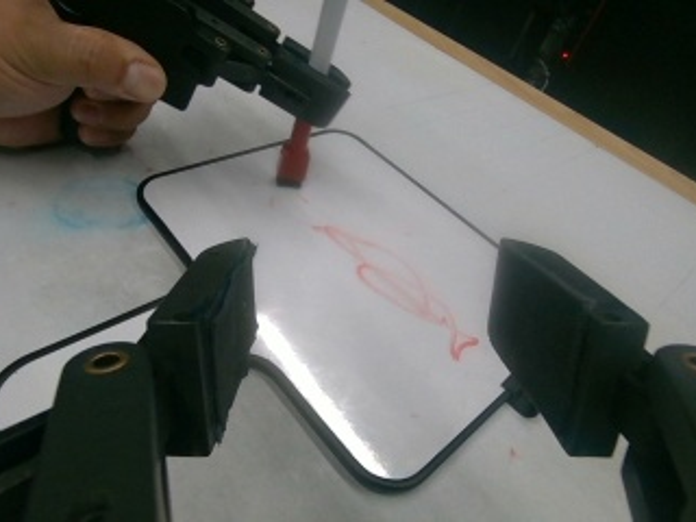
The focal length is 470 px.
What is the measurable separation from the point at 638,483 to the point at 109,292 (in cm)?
20.0

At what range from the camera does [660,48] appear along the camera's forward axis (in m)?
1.487

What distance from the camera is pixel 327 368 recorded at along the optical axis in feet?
0.649

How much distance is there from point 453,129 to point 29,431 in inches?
14.70

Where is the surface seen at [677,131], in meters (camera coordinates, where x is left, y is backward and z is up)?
(-1.019, -1.478, 0.401)

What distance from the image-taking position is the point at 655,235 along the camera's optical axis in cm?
33.9

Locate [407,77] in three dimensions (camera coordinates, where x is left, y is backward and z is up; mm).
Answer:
(-56, -443, 172)

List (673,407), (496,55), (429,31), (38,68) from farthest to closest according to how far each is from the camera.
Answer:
1. (496,55)
2. (429,31)
3. (38,68)
4. (673,407)

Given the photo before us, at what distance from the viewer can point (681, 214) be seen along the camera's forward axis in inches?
14.61

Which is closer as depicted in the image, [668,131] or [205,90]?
[205,90]

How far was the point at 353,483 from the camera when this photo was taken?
6.73 inches

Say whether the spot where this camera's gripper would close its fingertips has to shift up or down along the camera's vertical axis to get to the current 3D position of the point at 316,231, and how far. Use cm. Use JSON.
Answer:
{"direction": "up", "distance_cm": 2.2}

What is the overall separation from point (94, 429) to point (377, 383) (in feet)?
0.499

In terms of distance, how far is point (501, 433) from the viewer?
199 mm

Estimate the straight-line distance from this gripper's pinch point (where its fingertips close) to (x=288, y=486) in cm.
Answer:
9.4

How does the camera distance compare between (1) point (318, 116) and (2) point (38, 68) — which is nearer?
(2) point (38, 68)

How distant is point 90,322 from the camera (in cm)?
19.2

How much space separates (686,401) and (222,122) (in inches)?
12.18

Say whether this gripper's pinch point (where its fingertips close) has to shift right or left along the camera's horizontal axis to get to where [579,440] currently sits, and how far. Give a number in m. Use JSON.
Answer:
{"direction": "right", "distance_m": 0.033}

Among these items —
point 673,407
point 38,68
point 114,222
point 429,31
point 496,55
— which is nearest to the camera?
point 673,407

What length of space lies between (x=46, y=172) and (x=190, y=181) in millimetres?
74

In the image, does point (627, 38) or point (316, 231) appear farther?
point (627, 38)

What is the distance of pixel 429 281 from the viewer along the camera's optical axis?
0.249 m

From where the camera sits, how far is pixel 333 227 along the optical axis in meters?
0.263

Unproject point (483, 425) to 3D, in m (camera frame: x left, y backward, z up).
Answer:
(-0.057, -0.201, -0.069)

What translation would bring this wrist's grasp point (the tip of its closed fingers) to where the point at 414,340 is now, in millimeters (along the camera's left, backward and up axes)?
(-24, -106, -30)

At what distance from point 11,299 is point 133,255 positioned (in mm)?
52
